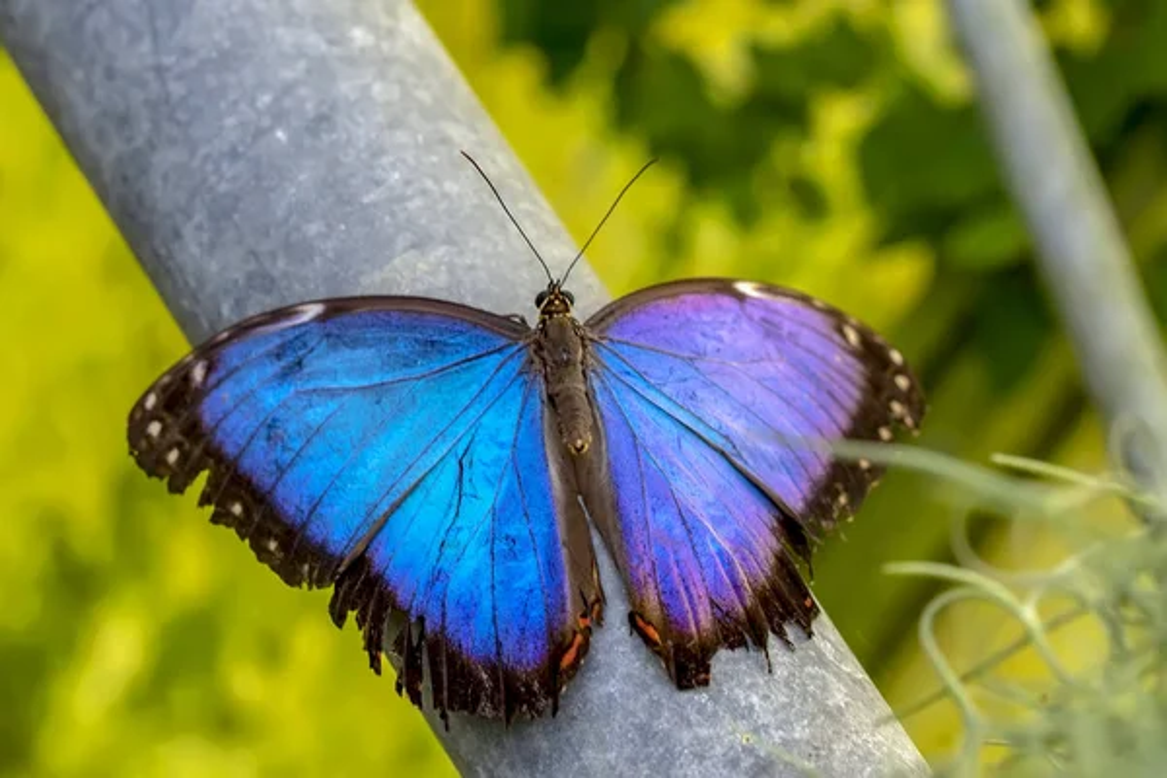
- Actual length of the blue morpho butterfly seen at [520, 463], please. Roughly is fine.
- I make the blue morpho butterfly seen at [520, 463] about 12 cm.
